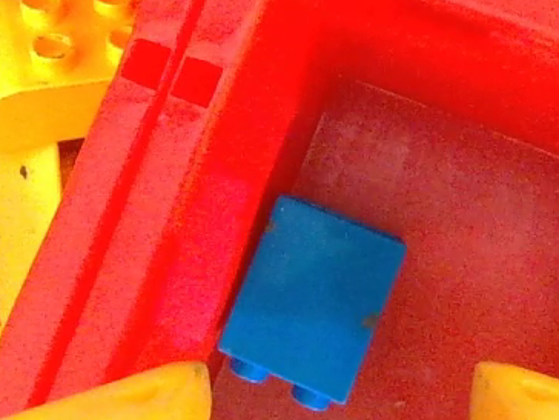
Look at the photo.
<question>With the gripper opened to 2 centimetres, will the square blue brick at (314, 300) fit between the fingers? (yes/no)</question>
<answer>No.</answer>
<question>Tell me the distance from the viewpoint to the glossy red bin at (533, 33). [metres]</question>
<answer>Around 0.092 metres.</answer>
